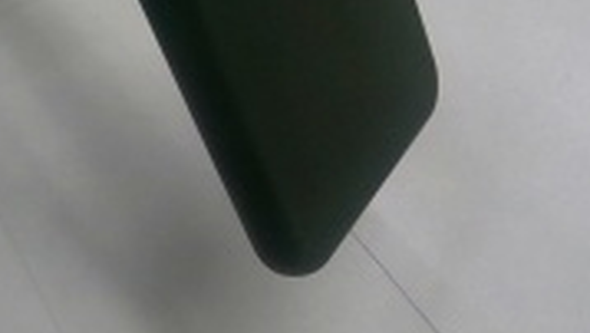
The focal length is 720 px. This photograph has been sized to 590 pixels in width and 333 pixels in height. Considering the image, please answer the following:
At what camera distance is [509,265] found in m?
0.23

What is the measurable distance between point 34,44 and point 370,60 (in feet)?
0.50

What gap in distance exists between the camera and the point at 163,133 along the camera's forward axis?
0.809ft

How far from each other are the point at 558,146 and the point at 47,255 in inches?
6.71

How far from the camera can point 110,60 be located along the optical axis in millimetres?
265

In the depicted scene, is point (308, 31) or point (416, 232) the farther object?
point (416, 232)

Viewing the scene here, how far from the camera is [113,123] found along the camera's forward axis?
248mm

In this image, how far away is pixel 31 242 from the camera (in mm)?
219

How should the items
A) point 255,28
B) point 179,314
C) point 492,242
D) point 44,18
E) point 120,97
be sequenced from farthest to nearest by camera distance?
point 44,18 → point 120,97 → point 492,242 → point 179,314 → point 255,28

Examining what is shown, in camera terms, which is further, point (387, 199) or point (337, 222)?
point (387, 199)

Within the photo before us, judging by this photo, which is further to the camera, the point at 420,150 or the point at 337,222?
the point at 420,150

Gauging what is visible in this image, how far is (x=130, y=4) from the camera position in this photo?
0.930 feet

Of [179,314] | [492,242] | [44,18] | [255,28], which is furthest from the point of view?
[44,18]

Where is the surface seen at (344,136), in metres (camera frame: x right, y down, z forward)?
(0.010, -0.006, 0.163)

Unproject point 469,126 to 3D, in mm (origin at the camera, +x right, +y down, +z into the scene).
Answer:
(58, -13, 256)

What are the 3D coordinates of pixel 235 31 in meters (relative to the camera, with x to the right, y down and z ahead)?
(-0.012, -0.025, 0.135)

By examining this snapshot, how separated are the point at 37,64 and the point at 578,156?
0.19 meters

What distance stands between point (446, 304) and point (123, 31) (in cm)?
15.5

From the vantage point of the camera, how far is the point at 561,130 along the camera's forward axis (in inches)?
10.12

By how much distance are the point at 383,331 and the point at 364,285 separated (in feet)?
0.05

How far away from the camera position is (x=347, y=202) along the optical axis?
16.2cm

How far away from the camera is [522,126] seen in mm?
257
